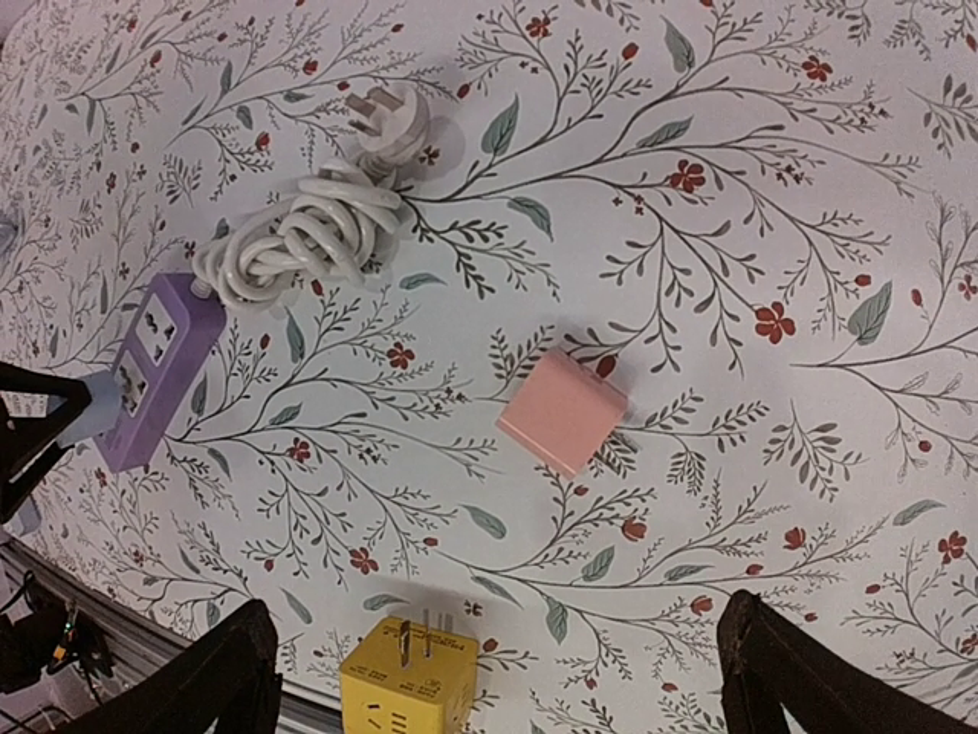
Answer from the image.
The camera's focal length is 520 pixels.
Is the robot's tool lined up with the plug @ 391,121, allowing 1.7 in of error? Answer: no
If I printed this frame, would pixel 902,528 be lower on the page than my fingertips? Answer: no
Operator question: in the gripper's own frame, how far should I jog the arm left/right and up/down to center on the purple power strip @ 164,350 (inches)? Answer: left: 7.8 in, down: 0.8 in
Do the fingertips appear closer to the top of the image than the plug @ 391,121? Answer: no
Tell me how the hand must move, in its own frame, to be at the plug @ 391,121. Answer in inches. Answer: left: 1.7 in, up: 3.8 in, forward: 6.5 in
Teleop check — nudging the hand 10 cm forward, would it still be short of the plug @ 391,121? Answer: yes
